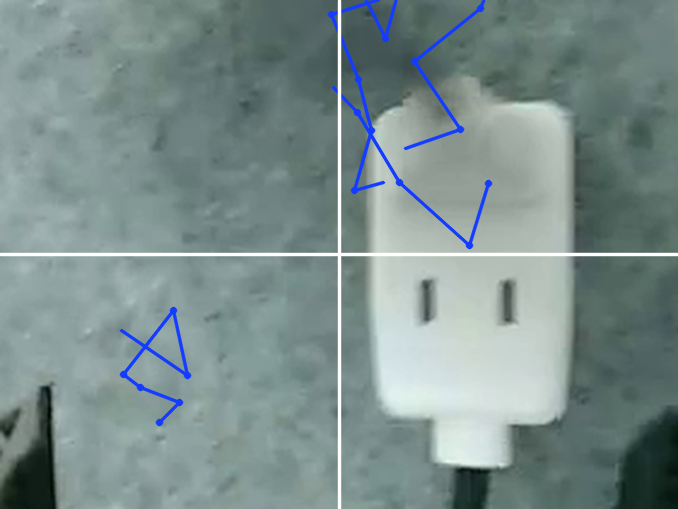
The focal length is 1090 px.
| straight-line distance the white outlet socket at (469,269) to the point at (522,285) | 8mm |
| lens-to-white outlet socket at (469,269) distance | 170mm |
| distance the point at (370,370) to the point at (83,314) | 57mm |
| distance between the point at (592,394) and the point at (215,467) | 66mm |
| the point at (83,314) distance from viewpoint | 206mm |
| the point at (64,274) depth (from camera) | 208mm |
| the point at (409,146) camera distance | 174mm |
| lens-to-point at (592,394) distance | 187mm |
